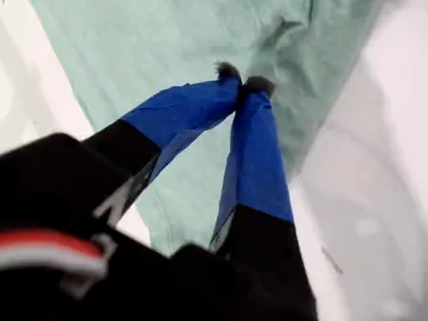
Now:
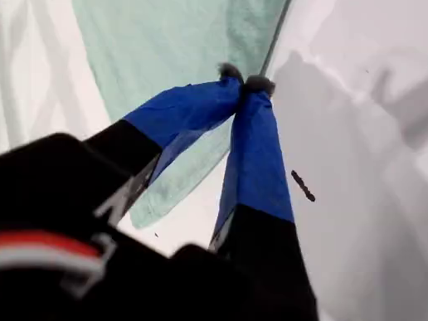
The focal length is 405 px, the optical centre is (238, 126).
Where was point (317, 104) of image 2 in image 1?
[340, 169]
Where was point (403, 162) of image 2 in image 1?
[414, 224]
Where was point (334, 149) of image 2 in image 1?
[355, 207]
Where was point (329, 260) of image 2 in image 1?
[348, 288]
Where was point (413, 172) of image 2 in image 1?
[422, 232]
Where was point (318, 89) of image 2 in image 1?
[342, 158]
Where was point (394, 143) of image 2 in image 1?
[407, 210]
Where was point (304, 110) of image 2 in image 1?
[328, 172]
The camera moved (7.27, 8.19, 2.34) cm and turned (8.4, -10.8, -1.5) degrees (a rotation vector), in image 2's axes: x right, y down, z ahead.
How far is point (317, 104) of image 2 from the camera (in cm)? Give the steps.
In image 1: (340, 169)
Lens distortion: small
Without the rotation = (340, 169) rotated by (-8.4, 10.8, 1.5) degrees = (429, 240)
Disparity in y = 240 - 104 = 136 px
Pixels from centre = 240 - 126 = 114 px
Depth = (focal length * move down - pixels from centre * move ahead) / disparity = (405 * 8.19 - 114 * 2.34) / 136 = (3316.95 - 266.76) / 136 = 3050.19 / 136 = 22.4 cm
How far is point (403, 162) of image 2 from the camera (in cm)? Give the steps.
In image 1: (414, 224)
Lens distortion: small
Without the rotation = (414, 224) rotated by (-8.4, 10.8, 1.5) degrees = (523, 312)
Disparity in y = 312 - 162 = 150 px
Pixels from centre = 312 - 126 = 186 px
Depth = (focal length * move down - pixels from centre * move ahead) / disparity = (405 * 8.19 - 186 * 2.34) / 150 = (3316.95 - 435.24) / 150 = 2881.71 / 150 = 19.2 cm
